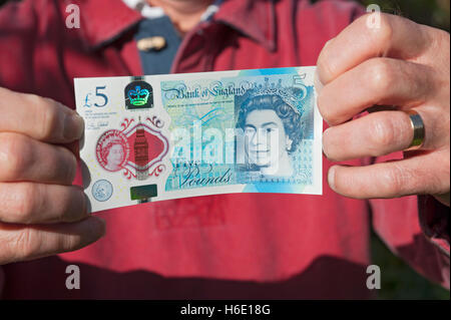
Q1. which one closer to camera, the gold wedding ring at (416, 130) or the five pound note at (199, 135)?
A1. The gold wedding ring is closer to the camera.

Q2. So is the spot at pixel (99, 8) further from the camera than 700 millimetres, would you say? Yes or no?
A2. no

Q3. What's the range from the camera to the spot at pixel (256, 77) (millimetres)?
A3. Approximately 269 millimetres.

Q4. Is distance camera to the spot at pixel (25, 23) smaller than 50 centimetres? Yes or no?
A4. yes

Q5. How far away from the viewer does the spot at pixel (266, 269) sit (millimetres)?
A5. Its depth is about 358 millimetres.

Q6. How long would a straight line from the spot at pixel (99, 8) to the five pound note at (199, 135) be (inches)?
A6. My estimate is 4.9 inches.

